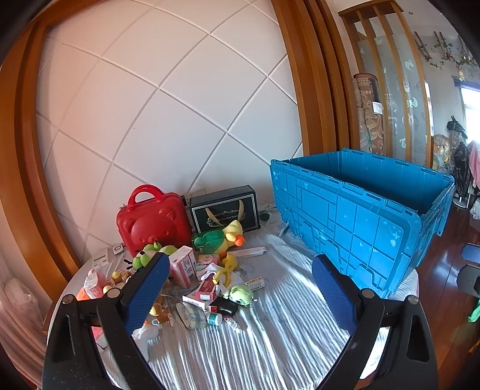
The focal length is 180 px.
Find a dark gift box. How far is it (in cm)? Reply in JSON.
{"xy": [224, 203], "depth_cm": 74.6}
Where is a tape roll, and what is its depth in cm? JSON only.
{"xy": [192, 316], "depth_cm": 38.2}
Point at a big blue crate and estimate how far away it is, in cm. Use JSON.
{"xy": [370, 211], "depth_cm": 26.6}
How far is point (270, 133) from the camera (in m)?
0.97
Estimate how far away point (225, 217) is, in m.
0.77
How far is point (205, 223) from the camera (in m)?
0.76
